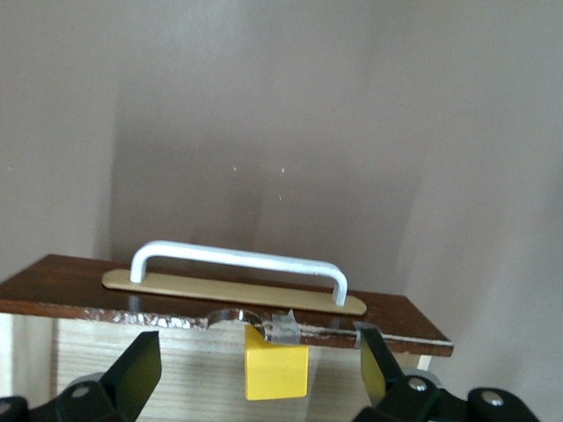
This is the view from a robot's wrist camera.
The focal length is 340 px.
- Before approaching the handle, how far must I move horizontally and vertically to be lined up?
- 7.9 cm left / 2.4 cm up.
- Before approaching the yellow block at [276, 368], how far must I move horizontally and vertically to be lined up?
- 0.6 cm right / 6.8 cm down.
- Please report the distance between the lens and the yellow block at [276, 368].
- Approximately 25.5 cm.
- How much further along its pointing direction must the tool tip go to reach the level of the handle?
- Approximately 8.4 cm.
